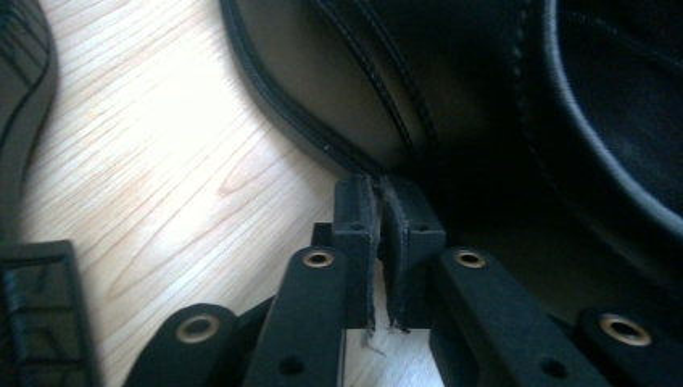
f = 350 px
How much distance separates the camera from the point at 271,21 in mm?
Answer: 131 mm
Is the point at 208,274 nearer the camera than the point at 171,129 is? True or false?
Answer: true
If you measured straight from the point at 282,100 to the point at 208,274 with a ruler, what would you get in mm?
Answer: 72 mm
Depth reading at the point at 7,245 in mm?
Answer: 111 mm
